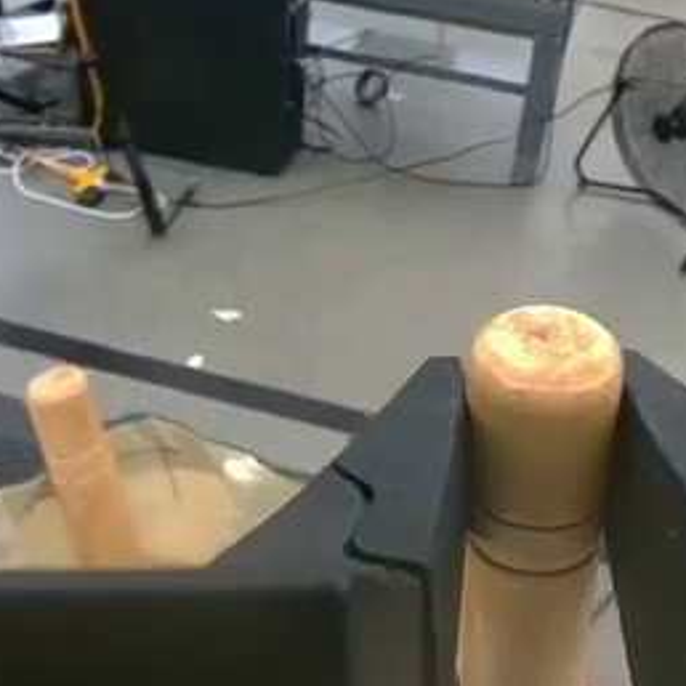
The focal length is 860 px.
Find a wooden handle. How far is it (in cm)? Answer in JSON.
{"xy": [81, 461], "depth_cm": 23.0}
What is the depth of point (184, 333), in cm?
186.2
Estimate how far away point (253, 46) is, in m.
2.300
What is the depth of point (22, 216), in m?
2.174
